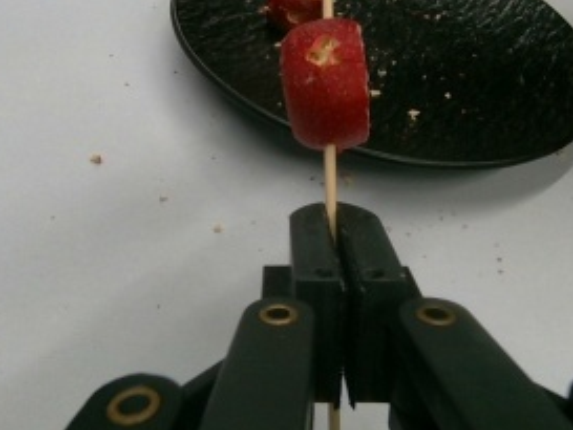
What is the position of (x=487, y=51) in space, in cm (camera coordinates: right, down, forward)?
(10.6, -8.7, 24.1)

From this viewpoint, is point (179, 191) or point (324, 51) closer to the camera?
point (324, 51)

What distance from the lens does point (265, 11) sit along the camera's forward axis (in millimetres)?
233

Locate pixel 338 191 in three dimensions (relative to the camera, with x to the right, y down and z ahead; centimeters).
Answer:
(2.0, -0.9, 17.9)

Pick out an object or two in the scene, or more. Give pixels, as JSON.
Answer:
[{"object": "thin skewer", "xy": [326, 175]}]

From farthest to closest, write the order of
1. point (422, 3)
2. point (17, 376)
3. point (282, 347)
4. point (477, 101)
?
1. point (422, 3)
2. point (477, 101)
3. point (17, 376)
4. point (282, 347)

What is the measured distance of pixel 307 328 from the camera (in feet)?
0.221

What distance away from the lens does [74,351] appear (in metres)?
0.129

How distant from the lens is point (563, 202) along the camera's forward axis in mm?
191

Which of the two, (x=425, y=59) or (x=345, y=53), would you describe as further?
(x=425, y=59)

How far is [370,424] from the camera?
0.398 ft

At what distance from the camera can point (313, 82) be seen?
0.082 meters

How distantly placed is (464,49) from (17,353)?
24.1cm

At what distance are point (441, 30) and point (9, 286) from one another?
0.239 metres

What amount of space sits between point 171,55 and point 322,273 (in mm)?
178

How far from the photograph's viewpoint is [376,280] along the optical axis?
7.5 centimetres

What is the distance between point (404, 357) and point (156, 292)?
3.78 inches

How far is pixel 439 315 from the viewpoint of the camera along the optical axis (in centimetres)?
7.1
